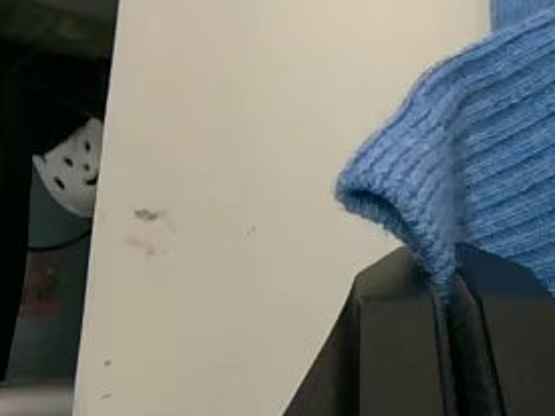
The depth of point 346,362 is 72 millimetres.
The distance of point 111,330 from point 501,378 is about 81 millimetres.
The vector from point 79,5 to point 439,328 has a length of 304 millimetres.
Measured from the camera, point 79,5 is 342 millimetres away.
Looking through the camera, point 501,378 is about 65 millimetres away.
Relative to the camera, point 111,330 sits at a depth of 132 millimetres.
The distance from the camera to point 439,328 is 72 millimetres.
Seen from the camera, point 107,236 lies at a depth of 137 millimetres.
